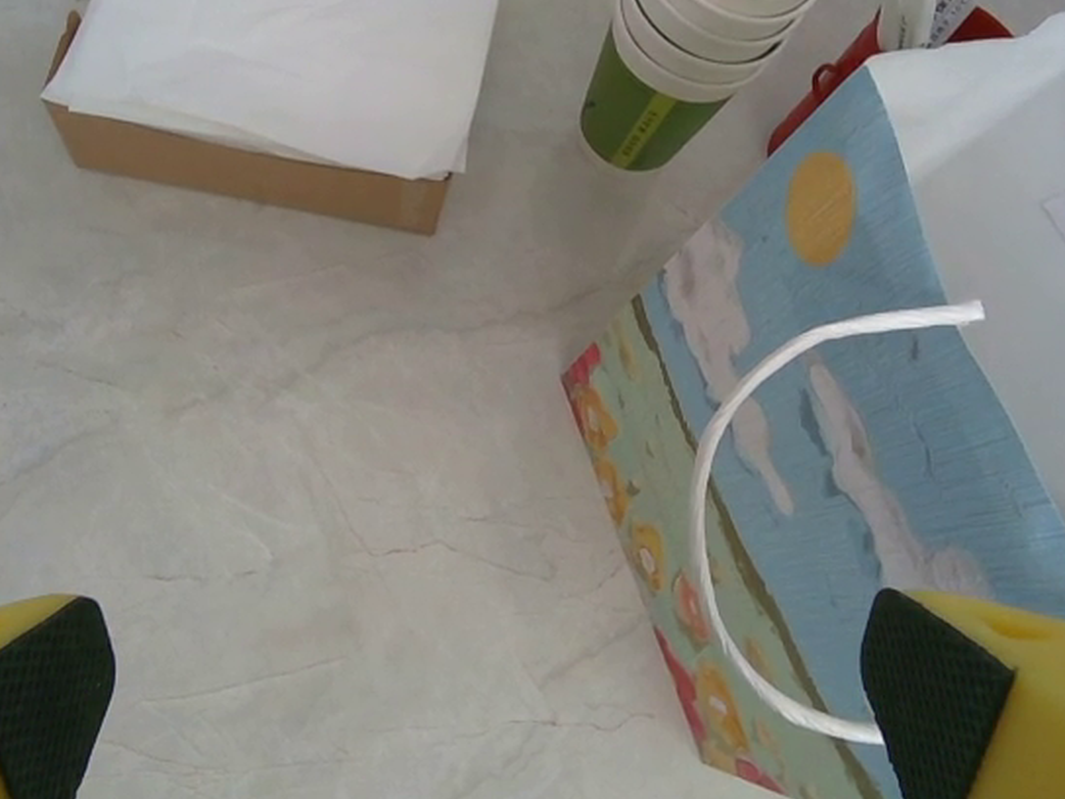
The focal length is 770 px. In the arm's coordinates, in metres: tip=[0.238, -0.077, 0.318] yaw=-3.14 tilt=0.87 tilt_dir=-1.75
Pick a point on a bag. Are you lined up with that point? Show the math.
Bag: pixel (883, 361)
Going straight down, the gripper lands at: (351, 658)
Gap right in the image ≈ 0.113 m
Gap up in the image ≈ 0.066 m
Image right, in the arm's axes = (cos(yaw), sin(yaw)) = (cos(-3.14), sin(-3.14)) = (-1.000, -0.002)
Image up, in the arm's axes = (-sin(yaw), cos(yaw)) = (0.002, -1.000)
Move = gap right * image right + gap up * image up = 0.113 * (-1.000, -0.002) + 0.066 * (0.002, -1.000) = (-0.113, -0.066) m
New position = tip + move = (0.238, -0.077) + (-0.113, -0.066) = (0.125, -0.143) m
Length of the move = sqrt((-0.113)^2 + (-0.066)^2) = 0.131 m
Lined up (within 0.02 m)? 0.131 >= 0.02, so no
